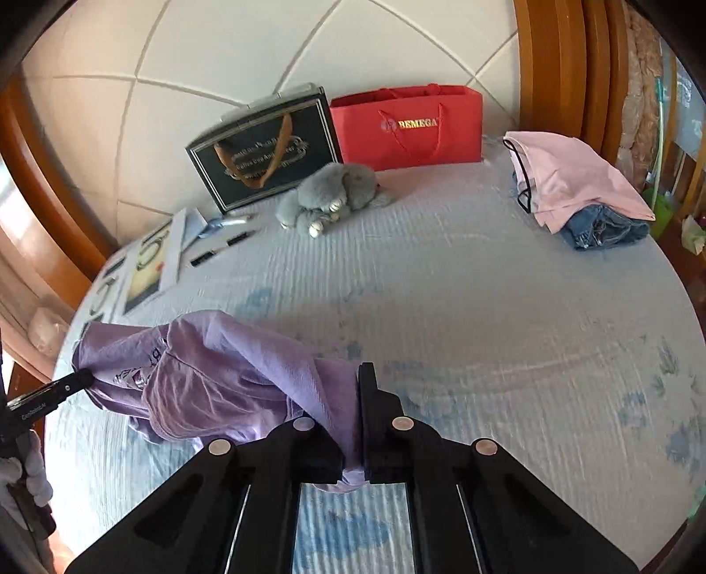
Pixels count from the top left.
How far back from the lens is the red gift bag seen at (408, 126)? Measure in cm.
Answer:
40.1
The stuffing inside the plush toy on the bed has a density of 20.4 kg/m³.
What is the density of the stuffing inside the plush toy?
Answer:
The stuffing has a density of 20.4 kg/m³.
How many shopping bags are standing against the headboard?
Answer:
Two
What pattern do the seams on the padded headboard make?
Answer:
The seams cross diagonally to form large diamond shapes.
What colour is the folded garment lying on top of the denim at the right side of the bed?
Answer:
Pink
